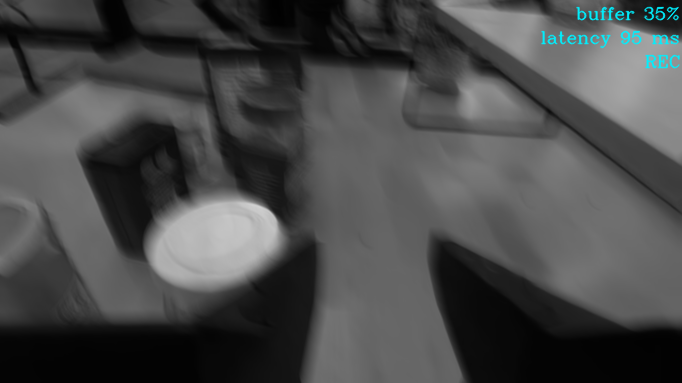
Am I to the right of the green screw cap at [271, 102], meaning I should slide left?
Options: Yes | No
Yes
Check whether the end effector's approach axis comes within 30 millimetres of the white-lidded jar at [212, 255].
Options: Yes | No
No
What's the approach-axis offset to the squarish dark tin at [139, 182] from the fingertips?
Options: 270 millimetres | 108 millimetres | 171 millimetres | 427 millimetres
108 millimetres
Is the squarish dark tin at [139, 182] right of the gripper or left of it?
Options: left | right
left
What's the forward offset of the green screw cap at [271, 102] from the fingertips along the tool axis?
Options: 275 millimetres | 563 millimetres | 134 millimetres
134 millimetres
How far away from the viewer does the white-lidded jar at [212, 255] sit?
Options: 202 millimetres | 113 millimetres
113 millimetres
